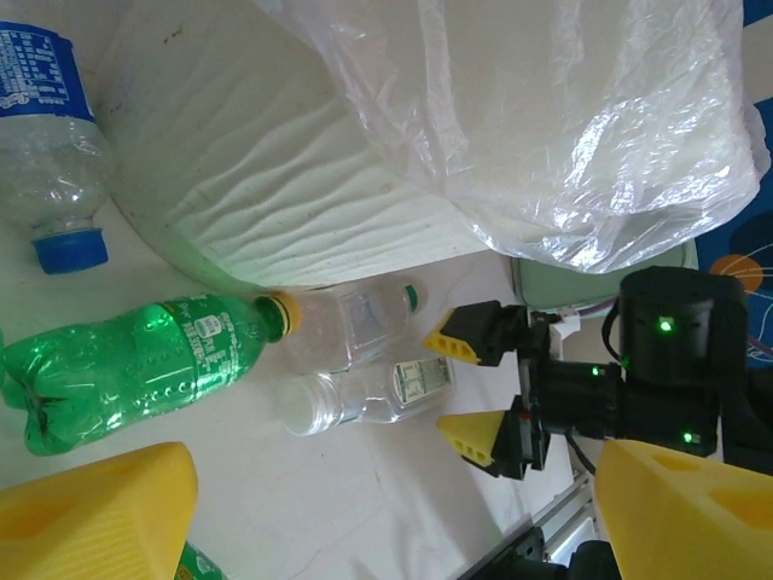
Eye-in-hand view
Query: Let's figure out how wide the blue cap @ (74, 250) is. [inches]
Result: about 0.8 in
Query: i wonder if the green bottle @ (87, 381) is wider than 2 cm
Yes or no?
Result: yes
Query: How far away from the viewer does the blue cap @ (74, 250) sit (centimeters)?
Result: about 23.7 cm
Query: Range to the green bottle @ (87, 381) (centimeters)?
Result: about 21.0 cm
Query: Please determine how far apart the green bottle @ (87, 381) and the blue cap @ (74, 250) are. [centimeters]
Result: about 7.0 cm
